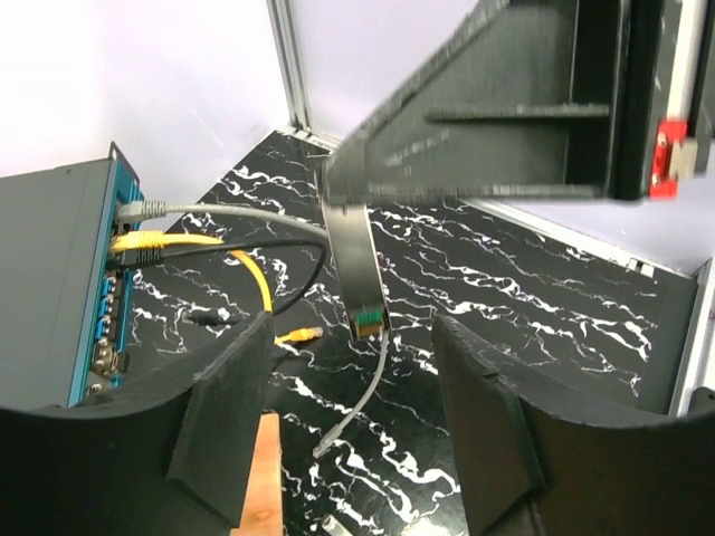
Of the two, pixel 601,87 and the yellow connector seen at 299,333, the farther is the yellow connector seen at 299,333.
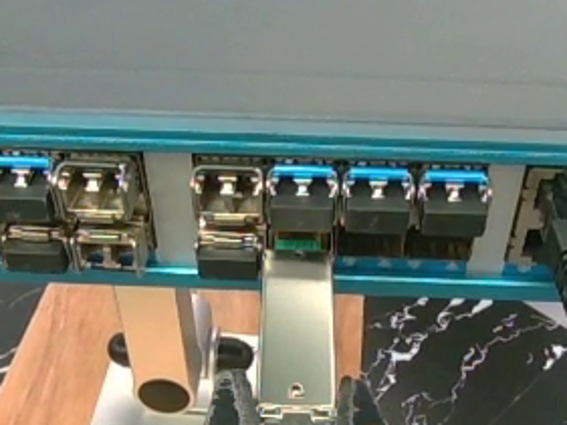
Of the two, pixel 67,77 and the small metal bracket seen at 128,421, the farther is the small metal bracket seen at 128,421.
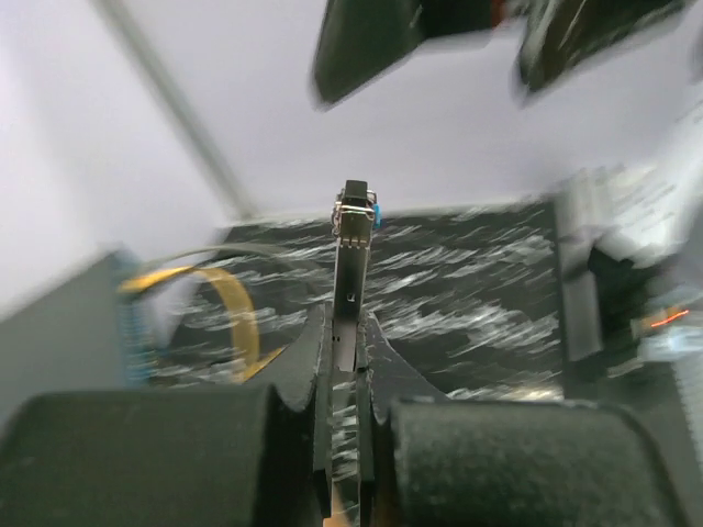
Of the two, pixel 524,178 and the plug seen at 352,253, the farther is pixel 524,178.
